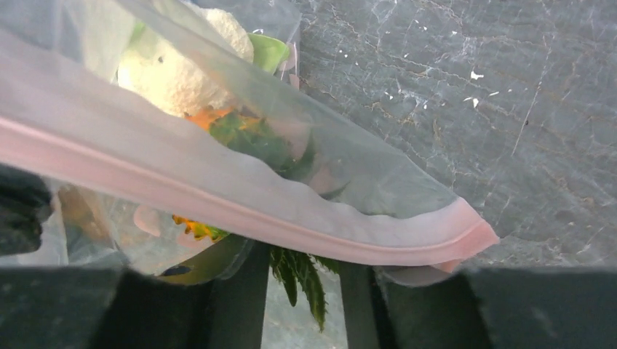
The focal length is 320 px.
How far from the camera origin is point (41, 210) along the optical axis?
63 mm

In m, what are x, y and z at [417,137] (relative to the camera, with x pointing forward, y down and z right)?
(0.277, -0.033, 0.097)

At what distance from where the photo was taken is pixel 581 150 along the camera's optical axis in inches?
9.94

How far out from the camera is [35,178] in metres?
0.062

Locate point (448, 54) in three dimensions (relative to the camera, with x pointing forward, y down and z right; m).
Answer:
(0.285, -0.110, 0.129)

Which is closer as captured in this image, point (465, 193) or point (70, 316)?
point (70, 316)

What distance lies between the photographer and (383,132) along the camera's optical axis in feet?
0.928

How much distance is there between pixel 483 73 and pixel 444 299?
0.962ft

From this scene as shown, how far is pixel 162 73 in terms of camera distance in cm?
22.4

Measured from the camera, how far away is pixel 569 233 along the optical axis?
244 mm

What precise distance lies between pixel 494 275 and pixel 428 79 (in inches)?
11.16

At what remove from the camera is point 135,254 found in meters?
0.292

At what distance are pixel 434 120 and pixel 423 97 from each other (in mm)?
24

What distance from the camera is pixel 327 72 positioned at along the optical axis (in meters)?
0.302

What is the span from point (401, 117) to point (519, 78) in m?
0.105

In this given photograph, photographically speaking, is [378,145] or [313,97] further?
[313,97]

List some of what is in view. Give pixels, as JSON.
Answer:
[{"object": "toy cauliflower", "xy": [181, 69]}]

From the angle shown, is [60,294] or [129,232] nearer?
[60,294]
